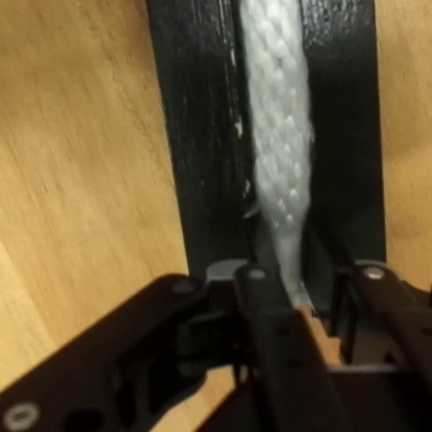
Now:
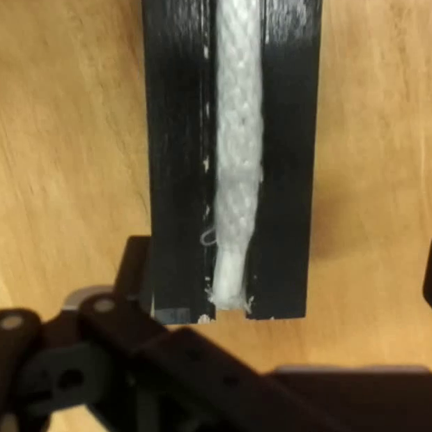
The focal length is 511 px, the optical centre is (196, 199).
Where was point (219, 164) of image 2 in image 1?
[254, 126]
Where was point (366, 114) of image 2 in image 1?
out of view
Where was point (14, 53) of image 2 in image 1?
[8, 32]
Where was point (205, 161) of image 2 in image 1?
[237, 124]
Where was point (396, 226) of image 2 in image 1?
out of view
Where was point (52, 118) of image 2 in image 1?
[59, 103]
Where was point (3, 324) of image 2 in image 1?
on the gripper
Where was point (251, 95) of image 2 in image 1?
[283, 31]
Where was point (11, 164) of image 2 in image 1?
[20, 162]
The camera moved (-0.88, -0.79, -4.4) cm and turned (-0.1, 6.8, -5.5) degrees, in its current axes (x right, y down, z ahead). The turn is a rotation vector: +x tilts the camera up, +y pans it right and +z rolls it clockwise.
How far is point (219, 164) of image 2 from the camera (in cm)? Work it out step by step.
Same point in image 1: (254, 126)
Lens distortion: small
Without the rotation = (254, 126) rotated by (0.1, -6.8, 5.5) degrees = (200, 129)
Disparity in y = 129 - 164 = -35 px
Pixels from centre = 129 - 199 = -70 px
Depth = (focal length · move down - pixels from centre · move ahead) / disparity = (511 · (-0.79) - (-70) · (-4.4)) / (-35) = (-403.69 - 308) / (-35) = -711.69 / (-35) = 20.3 cm
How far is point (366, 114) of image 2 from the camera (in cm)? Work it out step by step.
Same point in image 1: out of view, so can't triangulate
Depth by eye ≈ 25.8 cm
